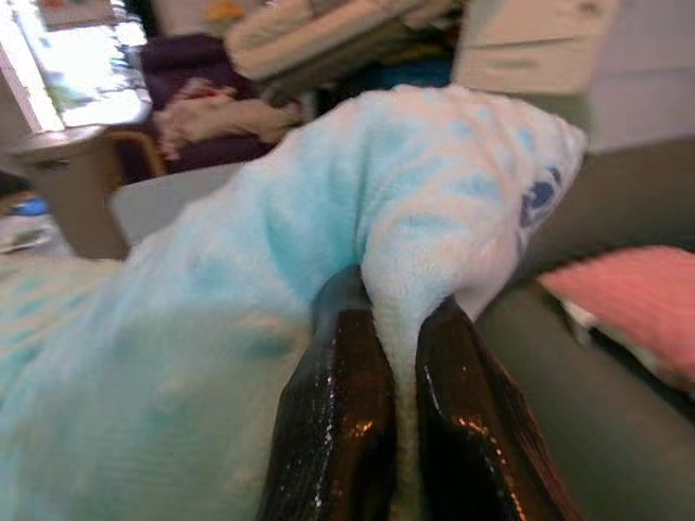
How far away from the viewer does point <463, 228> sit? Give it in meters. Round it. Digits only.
0.09
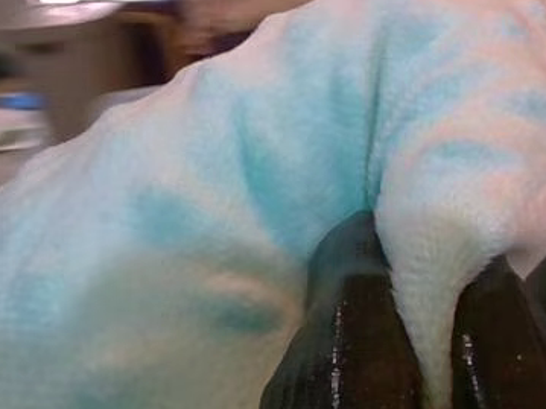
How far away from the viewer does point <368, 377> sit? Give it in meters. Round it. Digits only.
0.06
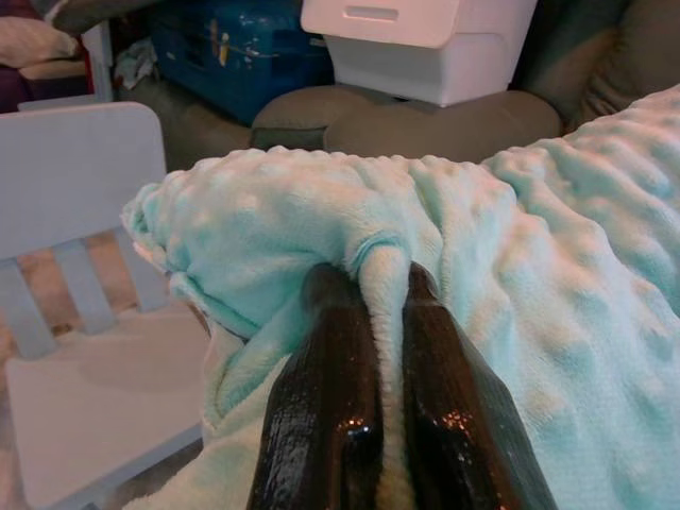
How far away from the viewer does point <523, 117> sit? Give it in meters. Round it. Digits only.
0.95
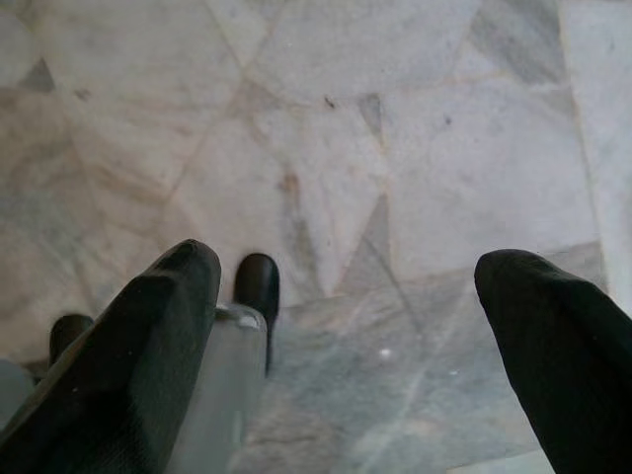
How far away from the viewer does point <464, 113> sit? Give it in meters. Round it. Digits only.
0.66
